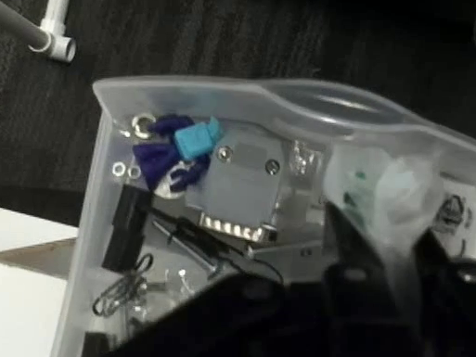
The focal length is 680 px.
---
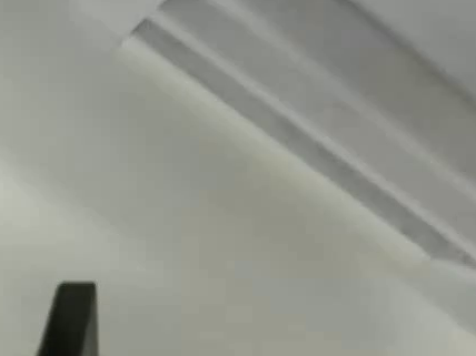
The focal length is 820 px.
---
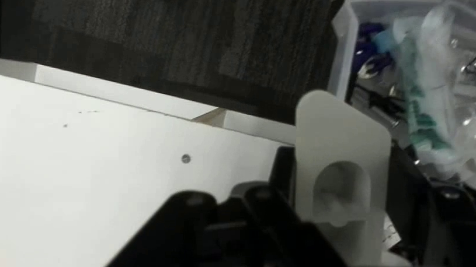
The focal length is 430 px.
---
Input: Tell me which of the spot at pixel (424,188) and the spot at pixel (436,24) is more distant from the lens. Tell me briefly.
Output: The spot at pixel (436,24) lies farther out.
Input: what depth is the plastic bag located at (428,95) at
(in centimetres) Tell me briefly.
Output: Depth: 21.0 centimeters.
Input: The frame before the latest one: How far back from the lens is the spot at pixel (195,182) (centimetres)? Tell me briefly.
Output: I'd estimate 30.2 centimeters.
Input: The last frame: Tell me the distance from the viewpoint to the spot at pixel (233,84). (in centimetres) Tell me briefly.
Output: About 115.2 centimeters.
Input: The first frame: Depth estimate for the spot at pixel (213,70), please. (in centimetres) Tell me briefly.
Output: Looks like 117.3 centimeters.
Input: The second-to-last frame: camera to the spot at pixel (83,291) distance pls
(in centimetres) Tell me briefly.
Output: 14.7 centimeters or so.
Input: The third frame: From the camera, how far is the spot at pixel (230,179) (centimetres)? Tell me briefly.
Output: Around 37.3 centimeters.
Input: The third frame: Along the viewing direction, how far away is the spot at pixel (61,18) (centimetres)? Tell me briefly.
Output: I'd say 115.8 centimeters.
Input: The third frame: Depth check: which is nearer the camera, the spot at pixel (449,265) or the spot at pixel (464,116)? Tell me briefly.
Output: The spot at pixel (449,265) is closer to the camera.
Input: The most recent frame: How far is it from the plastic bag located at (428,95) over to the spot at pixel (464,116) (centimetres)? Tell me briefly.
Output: Close to 4.7 centimeters.
